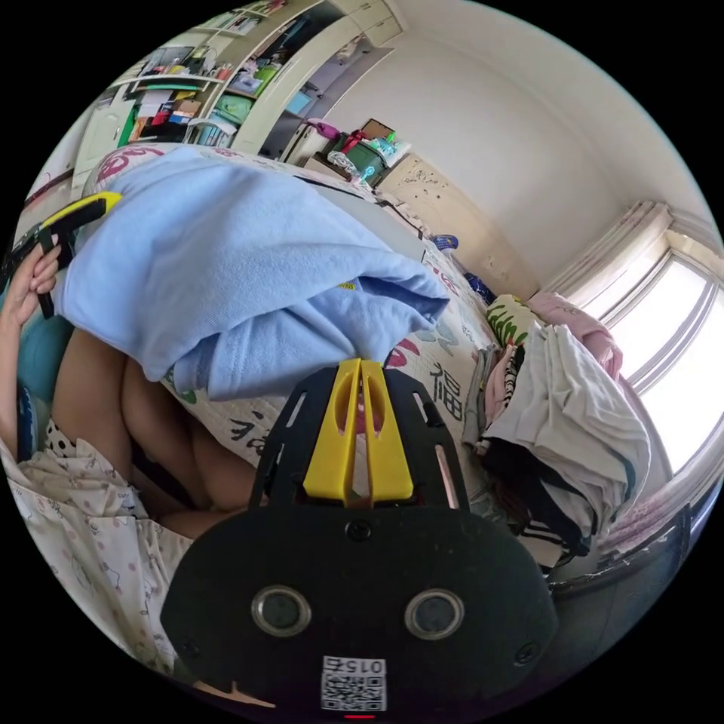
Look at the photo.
point (446,357) depth (from camera) - 48.2 centimeters.
point (389,268) depth from viewpoint - 22.9 centimeters.
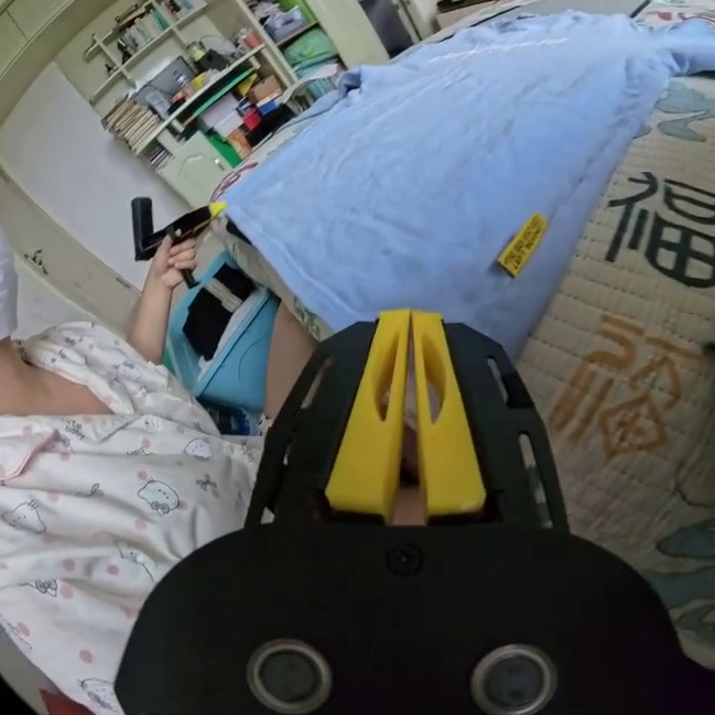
point (648,172) depth (from camera) - 16.0 centimeters.
point (635,442) depth from viewpoint - 13.1 centimeters.
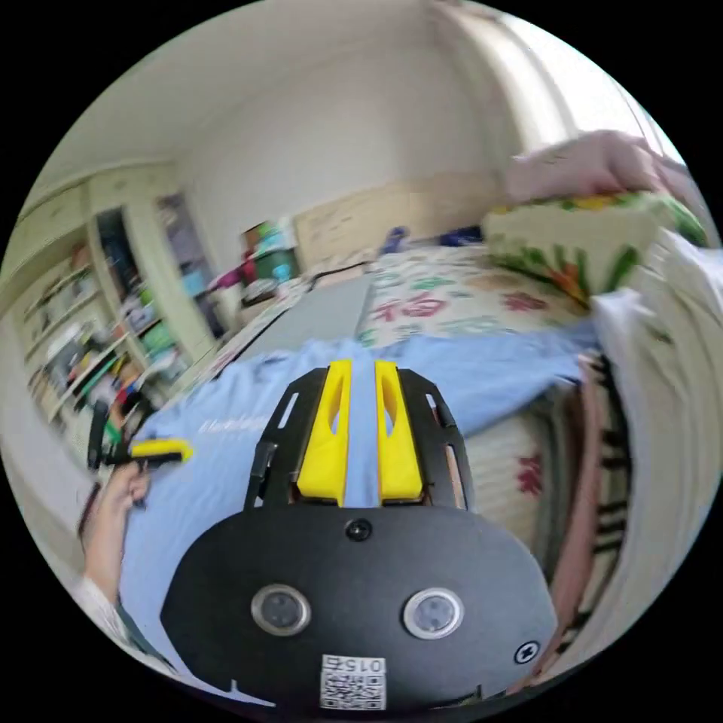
point (373,226) depth (from camera) - 201.3 centimeters.
point (318,234) depth from viewpoint - 215.1 centimeters.
